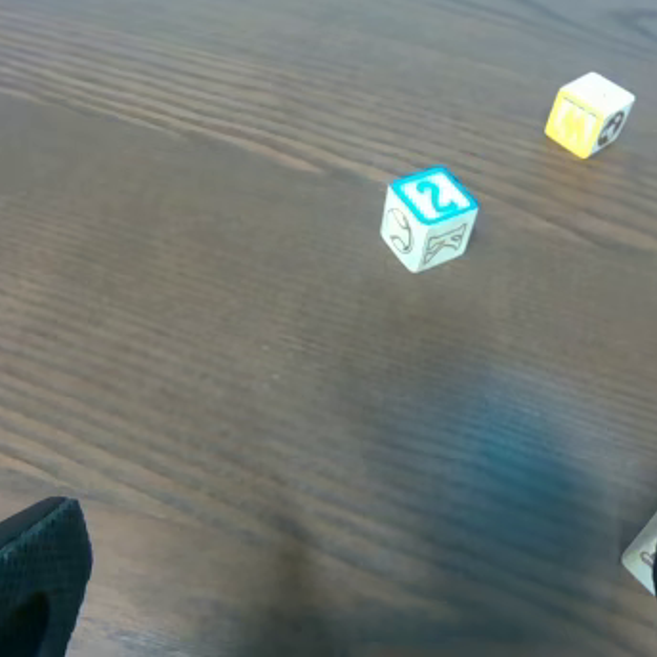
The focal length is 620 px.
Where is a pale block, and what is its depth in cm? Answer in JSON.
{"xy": [428, 205], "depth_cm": 26.0}
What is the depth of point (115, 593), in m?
0.188
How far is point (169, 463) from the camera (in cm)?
21.4
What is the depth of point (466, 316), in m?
0.267
